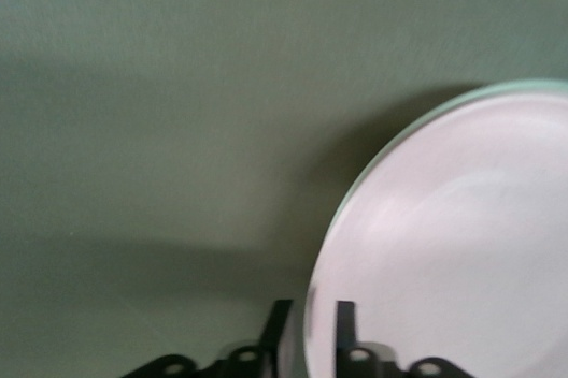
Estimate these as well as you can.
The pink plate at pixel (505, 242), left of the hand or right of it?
right

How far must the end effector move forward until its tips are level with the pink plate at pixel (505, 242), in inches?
2.1

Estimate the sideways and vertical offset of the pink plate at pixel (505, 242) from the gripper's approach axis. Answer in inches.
right: 3.7 and up: 1.1

